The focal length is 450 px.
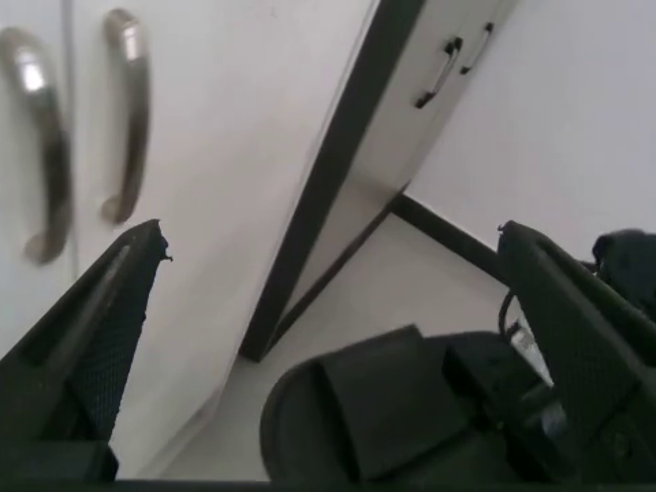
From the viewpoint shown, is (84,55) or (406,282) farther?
(406,282)

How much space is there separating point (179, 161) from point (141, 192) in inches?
1.39

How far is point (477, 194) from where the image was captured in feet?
4.102

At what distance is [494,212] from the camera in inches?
50.10

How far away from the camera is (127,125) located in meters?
0.217

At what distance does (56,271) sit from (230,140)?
6.28 inches

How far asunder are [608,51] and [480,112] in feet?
0.909

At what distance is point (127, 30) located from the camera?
7.68 inches

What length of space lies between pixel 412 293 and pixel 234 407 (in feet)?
2.090

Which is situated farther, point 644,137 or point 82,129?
point 644,137

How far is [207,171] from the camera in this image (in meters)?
0.312

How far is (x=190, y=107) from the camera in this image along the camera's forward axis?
0.861ft

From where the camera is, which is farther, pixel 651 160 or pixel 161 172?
pixel 651 160

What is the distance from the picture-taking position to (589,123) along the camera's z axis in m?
1.053

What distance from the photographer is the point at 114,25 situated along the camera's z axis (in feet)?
0.618

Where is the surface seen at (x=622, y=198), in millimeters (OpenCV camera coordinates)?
(699, -112, 1100)

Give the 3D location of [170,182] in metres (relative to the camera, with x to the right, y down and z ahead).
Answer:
(-0.099, -0.040, 0.274)

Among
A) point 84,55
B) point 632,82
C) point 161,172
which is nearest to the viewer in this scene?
point 84,55

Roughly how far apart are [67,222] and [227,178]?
157 millimetres

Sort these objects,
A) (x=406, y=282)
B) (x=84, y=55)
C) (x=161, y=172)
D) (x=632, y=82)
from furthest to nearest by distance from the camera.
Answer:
(x=406, y=282)
(x=632, y=82)
(x=161, y=172)
(x=84, y=55)

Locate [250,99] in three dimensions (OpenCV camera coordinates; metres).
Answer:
(-0.058, -0.109, 0.328)

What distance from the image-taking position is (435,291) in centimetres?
132.2

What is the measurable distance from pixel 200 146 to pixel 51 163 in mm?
118
